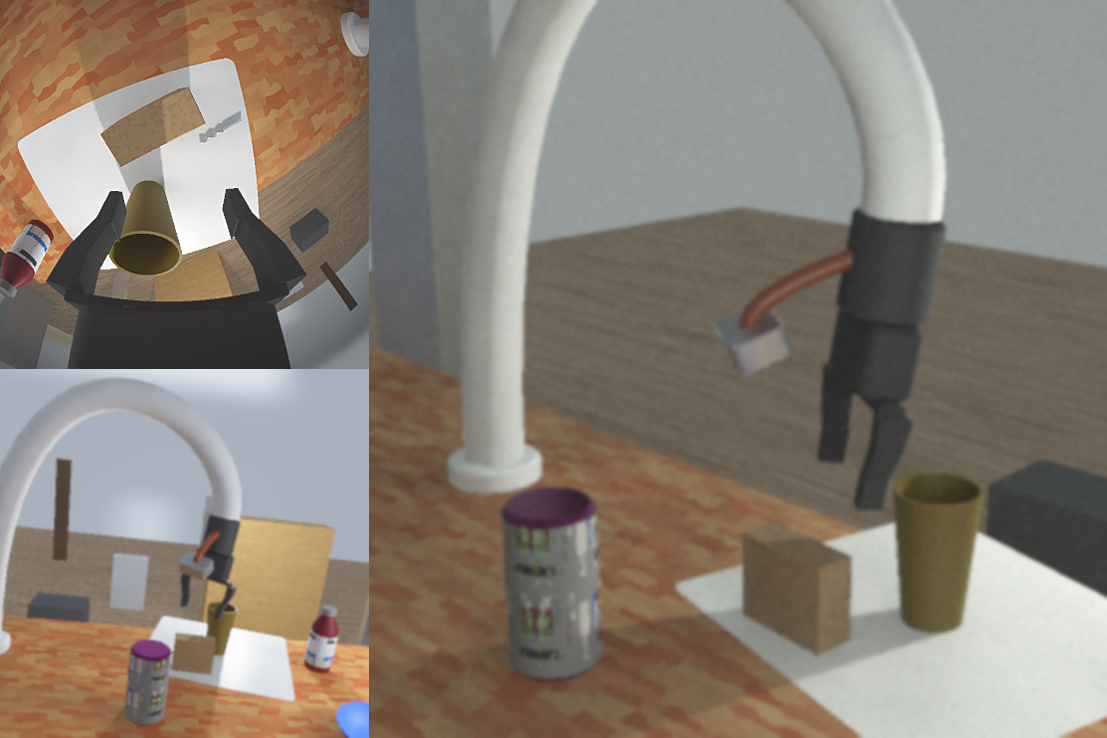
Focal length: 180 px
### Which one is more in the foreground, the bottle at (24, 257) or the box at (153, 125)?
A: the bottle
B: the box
B: the box

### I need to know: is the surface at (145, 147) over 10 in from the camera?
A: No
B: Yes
A: No

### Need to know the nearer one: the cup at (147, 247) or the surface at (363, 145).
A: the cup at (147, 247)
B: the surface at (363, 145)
A: the cup at (147, 247)

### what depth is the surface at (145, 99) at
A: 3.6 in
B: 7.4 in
B: 7.4 in

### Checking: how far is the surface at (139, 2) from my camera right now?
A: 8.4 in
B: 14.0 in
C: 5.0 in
C: 5.0 in

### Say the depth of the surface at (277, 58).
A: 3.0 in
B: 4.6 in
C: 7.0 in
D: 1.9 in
C: 7.0 in

